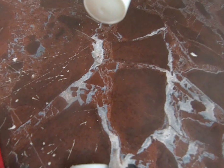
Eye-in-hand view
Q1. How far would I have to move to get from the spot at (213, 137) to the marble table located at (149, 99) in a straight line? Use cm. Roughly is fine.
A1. 6

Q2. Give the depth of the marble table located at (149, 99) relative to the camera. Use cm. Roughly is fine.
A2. 16

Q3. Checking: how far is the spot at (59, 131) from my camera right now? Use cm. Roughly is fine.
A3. 12

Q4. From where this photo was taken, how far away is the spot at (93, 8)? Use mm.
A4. 80

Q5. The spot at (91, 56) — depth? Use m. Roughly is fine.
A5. 0.17

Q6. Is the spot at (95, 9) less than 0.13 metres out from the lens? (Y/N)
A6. Y

